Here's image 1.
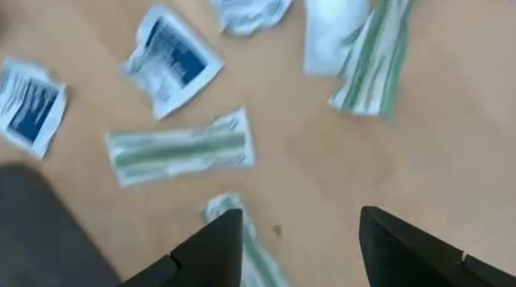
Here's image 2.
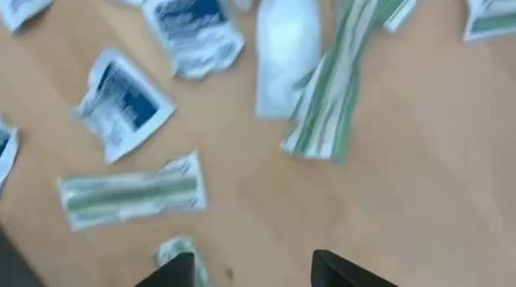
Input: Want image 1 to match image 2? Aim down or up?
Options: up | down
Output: up
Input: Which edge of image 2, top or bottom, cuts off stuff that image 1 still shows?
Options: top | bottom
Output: bottom
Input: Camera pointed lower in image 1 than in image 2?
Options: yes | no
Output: yes
